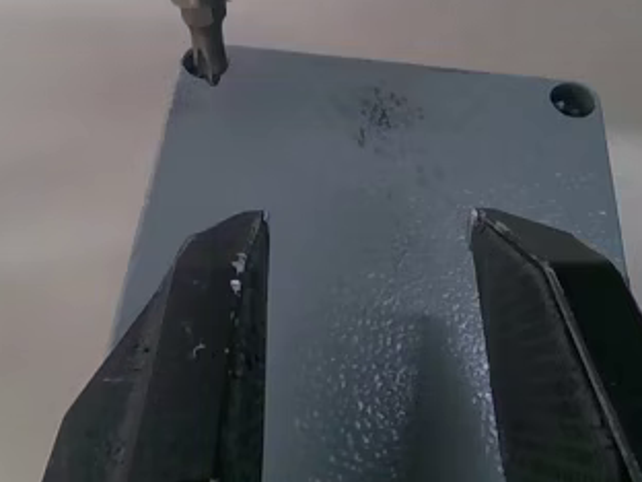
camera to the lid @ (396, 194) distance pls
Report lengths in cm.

12.5

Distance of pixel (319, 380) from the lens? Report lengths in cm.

10.9

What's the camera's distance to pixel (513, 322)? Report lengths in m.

0.086

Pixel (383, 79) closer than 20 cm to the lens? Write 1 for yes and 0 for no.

1

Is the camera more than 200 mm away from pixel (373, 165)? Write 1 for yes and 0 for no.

0

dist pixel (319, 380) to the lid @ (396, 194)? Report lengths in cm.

3.2

